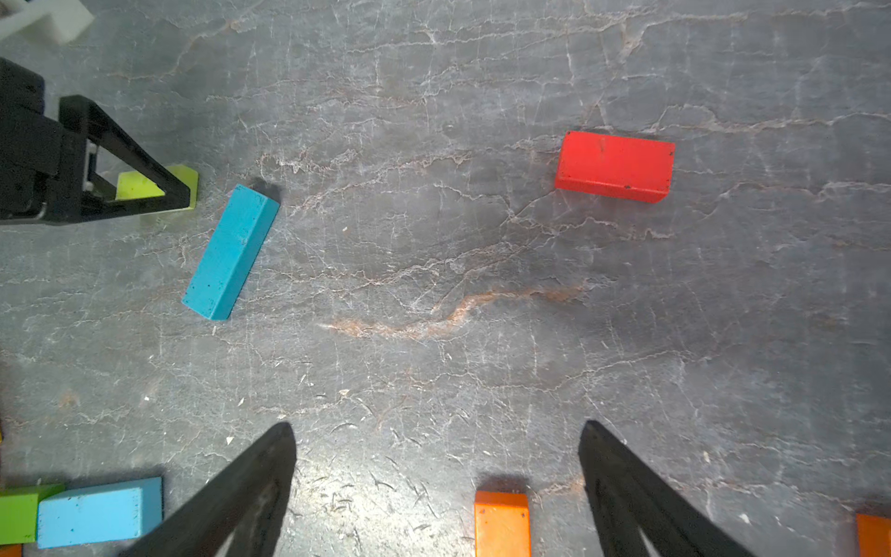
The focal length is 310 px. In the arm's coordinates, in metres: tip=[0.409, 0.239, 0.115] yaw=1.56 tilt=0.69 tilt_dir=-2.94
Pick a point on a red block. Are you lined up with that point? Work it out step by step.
Red block: pixel (614, 167)
Going straight down, the gripper lands at: (467, 394)
Error right in the image ≈ 0.090 m
Error up in the image ≈ 0.125 m
Image right, in the arm's axes = (cos(yaw), sin(yaw)) = (cos(1.56), sin(1.56)) = (0.011, 1.000)
Image up, in the arm's axes = (-sin(yaw), cos(yaw)) = (-1.000, 0.011)
Move = error right * image right + error up * image up = 0.090 * (0.011, 1.000) + 0.125 * (-1.000, 0.011) = (-0.124, 0.091) m
Goal = tip + move = (0.409, 0.239) + (-0.124, 0.091) = (0.285, 0.330) m
Distance to move = sqrt((-0.124)^2 + 0.091^2) = 0.154 m
Lined up (within 0.02 m)? 0.154 >= 0.02, so no
